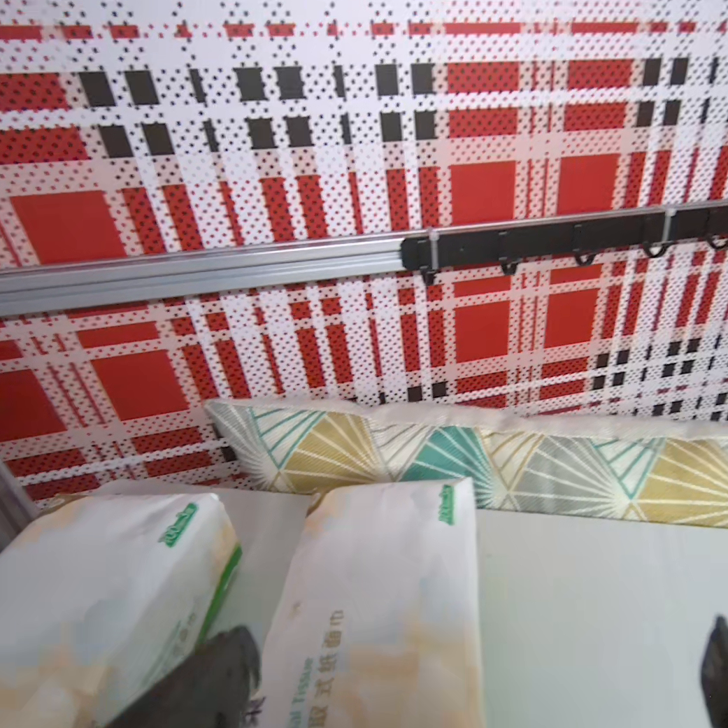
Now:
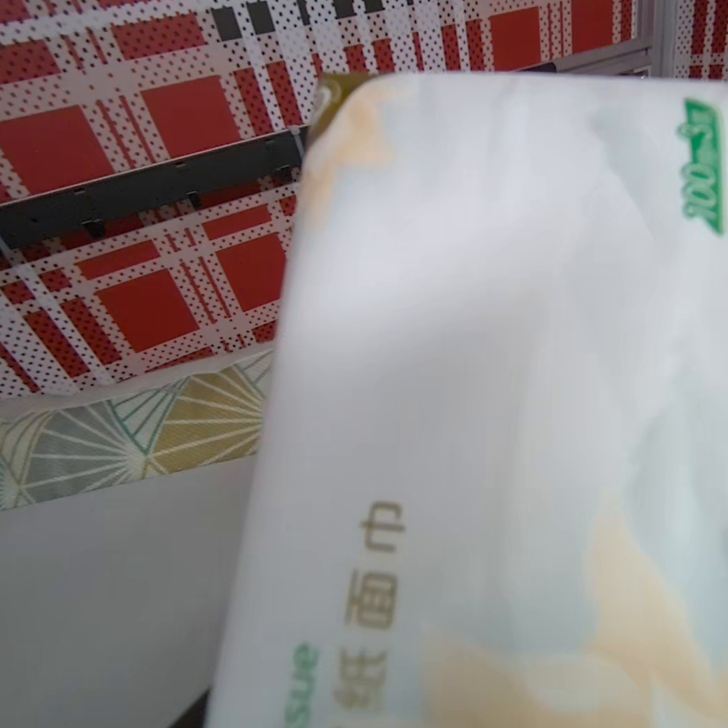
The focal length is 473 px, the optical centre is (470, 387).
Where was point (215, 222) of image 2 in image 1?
[560, 270]
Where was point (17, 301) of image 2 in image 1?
[403, 302]
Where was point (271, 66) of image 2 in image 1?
[661, 152]
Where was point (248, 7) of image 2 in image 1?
[667, 103]
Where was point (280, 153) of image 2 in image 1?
[647, 229]
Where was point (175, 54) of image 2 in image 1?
[598, 132]
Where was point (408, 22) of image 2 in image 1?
out of view
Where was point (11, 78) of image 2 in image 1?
[483, 133]
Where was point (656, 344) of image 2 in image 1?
out of view
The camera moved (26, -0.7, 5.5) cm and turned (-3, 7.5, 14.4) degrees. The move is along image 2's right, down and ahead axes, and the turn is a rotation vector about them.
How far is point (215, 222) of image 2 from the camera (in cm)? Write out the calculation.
Same point in image 1: (560, 270)
Lens distortion: small, but non-square pixels can throw off triangulation
Depth ≈ 48.8 cm
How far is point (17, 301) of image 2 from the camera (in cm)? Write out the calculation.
Same point in image 1: (403, 302)
Lens distortion: small
With the camera's turn undone = (403, 302) rotated by (3, -7.5, -14.4) degrees = (315, 302)
Parallax in x = 315 - 17 = 298 px
Pixels from centre = 315 - 470 = -155 px
Depth = (focal length * move right - pixels from centre * move ahead) / parallax = (473 * 26 - (-155) * 5.5) / 298 = (12298 - (-852.5)) / 298 = 13150.5 / 298 = 44.1 cm
